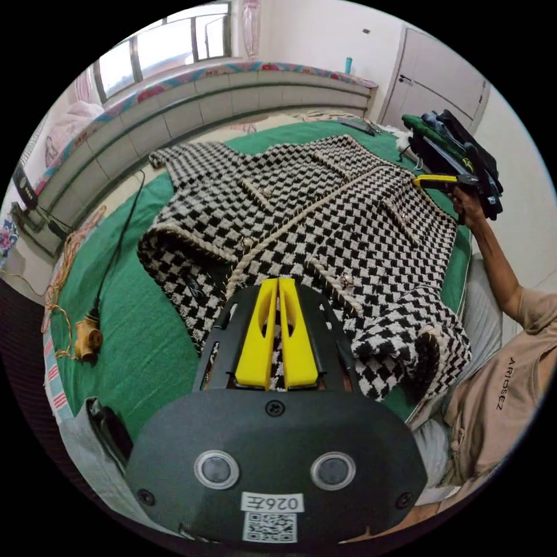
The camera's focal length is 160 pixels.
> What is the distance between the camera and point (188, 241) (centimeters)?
19.0 cm
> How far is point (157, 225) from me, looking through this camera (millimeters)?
159 mm
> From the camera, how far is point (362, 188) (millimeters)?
280 mm
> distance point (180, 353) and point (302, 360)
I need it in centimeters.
19.7 cm
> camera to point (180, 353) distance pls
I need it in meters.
0.186 m
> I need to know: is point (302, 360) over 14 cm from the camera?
no
